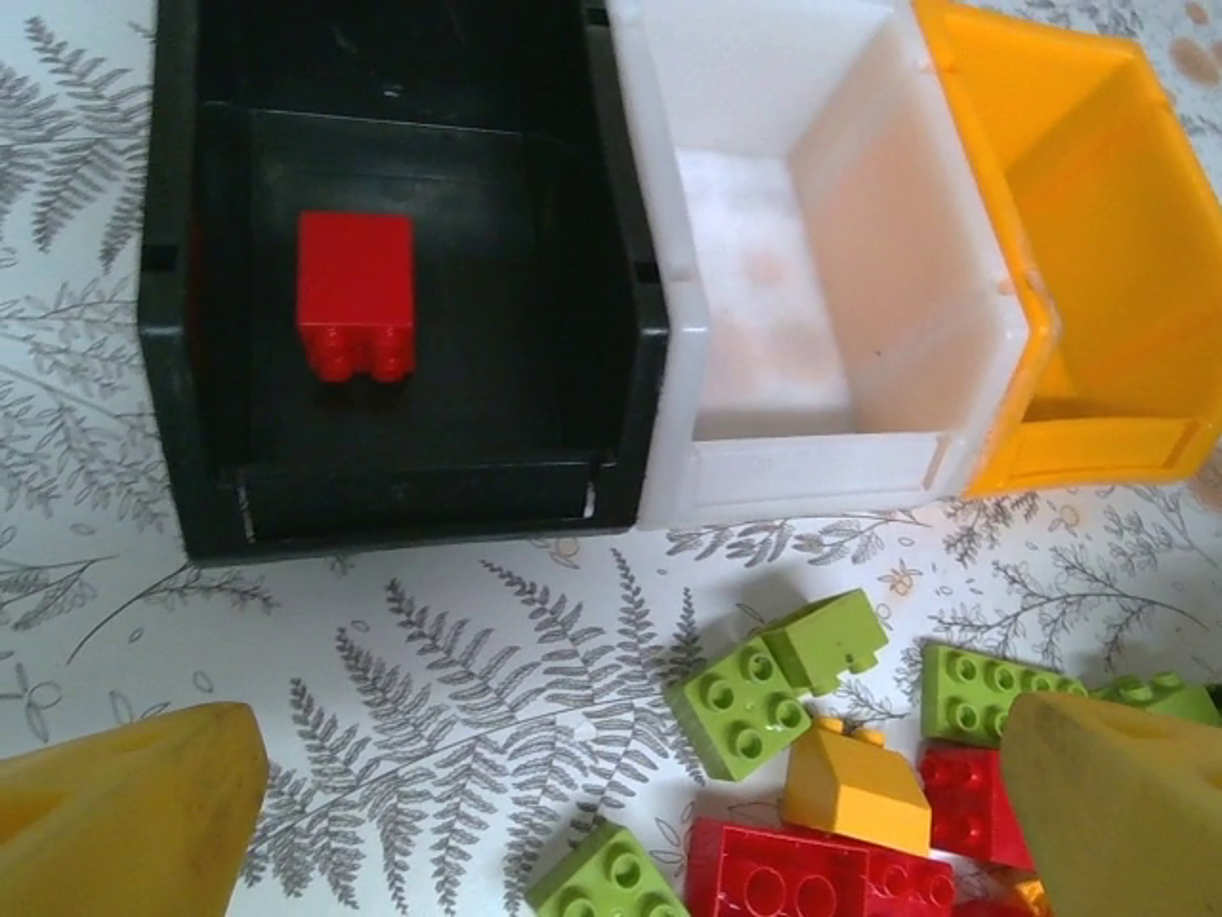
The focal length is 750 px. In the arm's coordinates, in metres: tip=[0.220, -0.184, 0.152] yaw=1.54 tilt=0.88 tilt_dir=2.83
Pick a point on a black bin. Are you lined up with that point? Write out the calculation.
Black bin: pixel (172, 287)
Where the gripper would land if it went straight down: (476, 749)
Error right in the picture ~ -0.081 m
Error up in the picture ~ 0.091 m
Picture right, in the arm's axes = (cos(yaw), sin(yaw)) = (cos(1.54), sin(1.54)) = (0.031, 1.000)
Picture up, in the arm's axes = (-sin(yaw), cos(yaw)) = (-1.000, 0.031)
Move = error right * picture right + error up * picture up = -0.081 * (0.031, 1.000) + 0.091 * (-1.000, 0.031) = (-0.094, -0.078) m
Goal = tip + move = (0.220, -0.184) + (-0.094, -0.078) = (0.126, -0.262) m
Distance to move = sqrt((-0.094)**2 + (-0.078)**2) = 0.122 m
Lined up (within 0.02 m)? 0.122 >= 0.02, so no
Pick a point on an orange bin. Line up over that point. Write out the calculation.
Orange bin: pixel (1089, 230)
Where the gripper would land if it went straight down: (476, 749)
Error right in the picture ~ 0.254 m
Error up in the picture ~ 0.214 m
Picture right, in the arm's axes = (cos(yaw), sin(yaw)) = (cos(1.54), sin(1.54)) = (0.031, 1.000)
Picture up, in the arm's axes = (-sin(yaw), cos(yaw)) = (-1.000, 0.031)
Move = error right * picture right + error up * picture up = 0.254 * (0.031, 1.000) + 0.214 * (-1.000, 0.031) = (-0.206, 0.261) m
Goal = tip + move = (0.220, -0.184) + (-0.206, 0.261) = (0.014, 0.077) m
Distance to move = sqrt((-0.206)**2 + 0.261**2) = 0.333 m
Already lined up (within 0.02 m)? 0.333 >= 0.02, so no
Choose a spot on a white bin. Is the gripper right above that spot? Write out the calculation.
White bin: pixel (764, 287)
Where the gripper would land if it went straight down: (476, 749)
Error right in the picture ~ 0.106 m
Error up in the picture ~ 0.175 m
Picture right, in the arm's axes = (cos(yaw), sin(yaw)) = (cos(1.54), sin(1.54)) = (0.031, 1.000)
Picture up, in the arm's axes = (-sin(yaw), cos(yaw)) = (-1.000, 0.031)
Move = error right * picture right + error up * picture up = 0.106 * (0.031, 1.000) + 0.175 * (-1.000, 0.031) = (-0.172, 0.111) m
Goal = tip + move = (0.220, -0.184) + (-0.172, 0.111) = (0.048, -0.073) m
Distance to move = sqrt((-0.172)**2 + 0.111**2) = 0.205 m
Lined up (within 0.02 m)? 0.205 >= 0.02, so no
